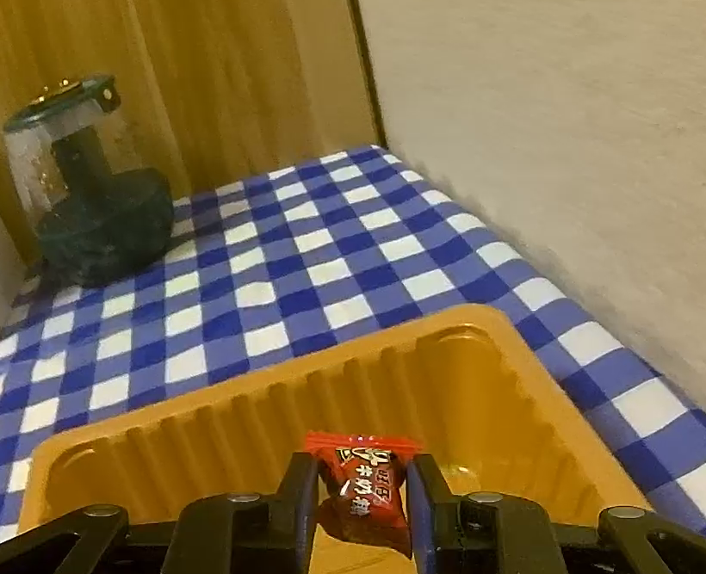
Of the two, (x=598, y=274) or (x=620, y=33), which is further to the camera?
(x=598, y=274)

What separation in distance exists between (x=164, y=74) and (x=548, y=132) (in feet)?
1.259

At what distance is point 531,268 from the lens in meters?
0.401

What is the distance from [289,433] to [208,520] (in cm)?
18.5

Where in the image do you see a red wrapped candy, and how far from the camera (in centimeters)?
(366, 486), 13.4 centimeters

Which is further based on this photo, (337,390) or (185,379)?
(185,379)

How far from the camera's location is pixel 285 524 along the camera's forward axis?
9.3 cm

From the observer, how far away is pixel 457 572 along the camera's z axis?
0.089m

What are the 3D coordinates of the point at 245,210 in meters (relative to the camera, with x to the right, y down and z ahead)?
(-0.098, -0.071, 0.587)

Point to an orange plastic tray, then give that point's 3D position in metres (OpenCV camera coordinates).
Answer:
[237,400], at (-0.048, 0.047, 0.261)

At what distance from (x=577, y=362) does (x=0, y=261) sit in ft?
1.656

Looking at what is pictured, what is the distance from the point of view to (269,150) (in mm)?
639

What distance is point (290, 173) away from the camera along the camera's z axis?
2.097 ft

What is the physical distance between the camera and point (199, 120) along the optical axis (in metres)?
0.603

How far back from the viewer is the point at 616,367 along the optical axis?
0.307m

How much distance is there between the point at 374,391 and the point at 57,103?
36.2 cm

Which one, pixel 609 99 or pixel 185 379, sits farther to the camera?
pixel 185 379

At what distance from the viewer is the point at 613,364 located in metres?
0.309

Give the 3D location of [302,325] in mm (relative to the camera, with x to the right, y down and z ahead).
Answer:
(-32, 25, 409)
